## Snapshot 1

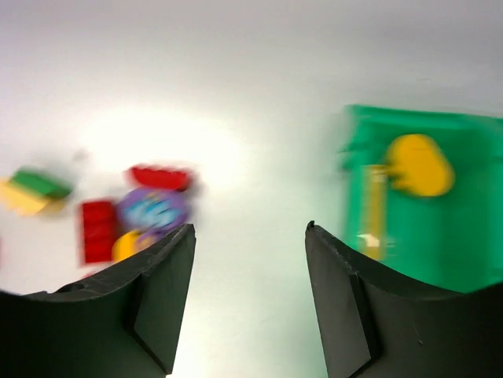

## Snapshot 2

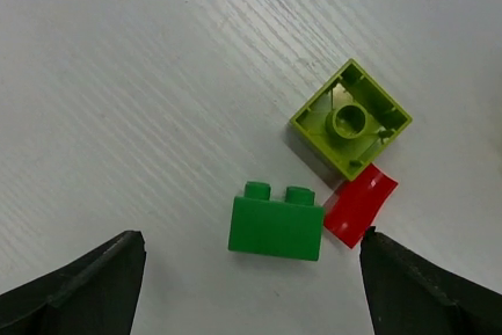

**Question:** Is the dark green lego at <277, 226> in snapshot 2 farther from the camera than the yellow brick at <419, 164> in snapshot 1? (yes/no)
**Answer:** no

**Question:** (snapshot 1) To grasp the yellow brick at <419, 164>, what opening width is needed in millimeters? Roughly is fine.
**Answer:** 62 mm

